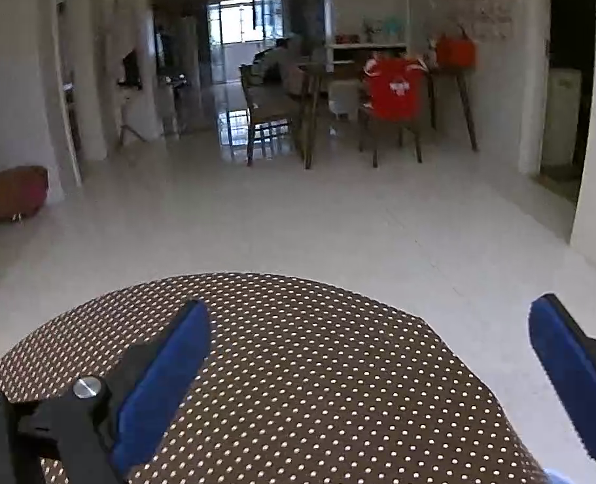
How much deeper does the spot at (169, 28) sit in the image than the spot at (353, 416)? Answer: ~424 cm
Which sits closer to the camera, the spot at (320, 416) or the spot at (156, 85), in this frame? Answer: the spot at (320, 416)
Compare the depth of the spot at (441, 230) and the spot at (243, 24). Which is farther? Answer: the spot at (243, 24)
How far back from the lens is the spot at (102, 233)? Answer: ~240 cm
